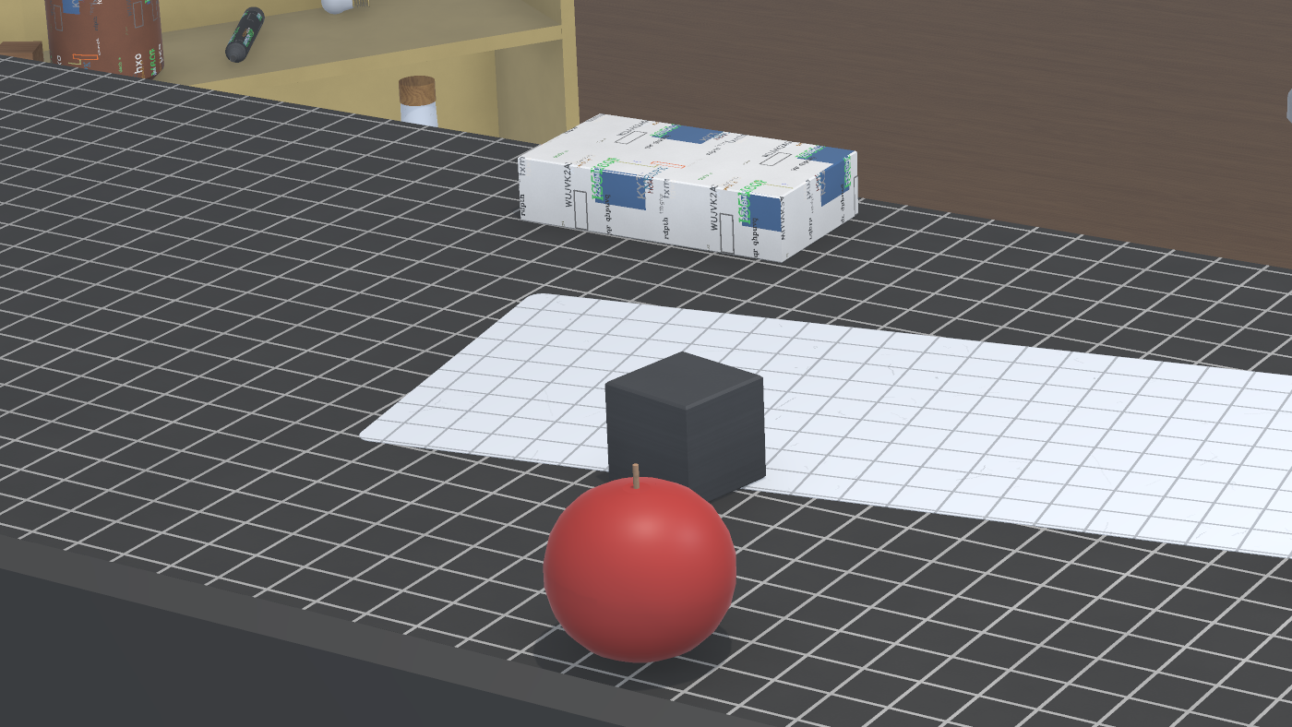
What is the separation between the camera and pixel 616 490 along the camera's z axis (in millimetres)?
1638

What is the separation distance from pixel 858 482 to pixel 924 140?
2.979 meters

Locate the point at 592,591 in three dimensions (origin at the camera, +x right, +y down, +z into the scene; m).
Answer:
(-0.022, 0.093, 1.617)

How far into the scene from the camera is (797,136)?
480.9cm

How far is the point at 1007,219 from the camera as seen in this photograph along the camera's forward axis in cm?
449.9

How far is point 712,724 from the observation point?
1.109m

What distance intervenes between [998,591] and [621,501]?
183mm

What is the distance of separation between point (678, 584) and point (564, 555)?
0.162ft

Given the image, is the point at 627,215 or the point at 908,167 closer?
the point at 627,215

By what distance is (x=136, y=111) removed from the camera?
94.27 inches

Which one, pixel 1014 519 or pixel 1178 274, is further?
pixel 1178 274

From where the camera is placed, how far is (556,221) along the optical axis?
2168mm

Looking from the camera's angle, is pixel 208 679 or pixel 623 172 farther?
pixel 623 172

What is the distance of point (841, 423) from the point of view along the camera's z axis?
188.9cm

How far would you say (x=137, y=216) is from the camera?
2212 mm

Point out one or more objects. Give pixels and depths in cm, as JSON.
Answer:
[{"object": "box", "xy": [689, 186], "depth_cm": 211.5}]

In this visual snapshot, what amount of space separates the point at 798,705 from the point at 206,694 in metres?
0.460

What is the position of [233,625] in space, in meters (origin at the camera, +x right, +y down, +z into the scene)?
(-0.122, 0.078, 1.182)
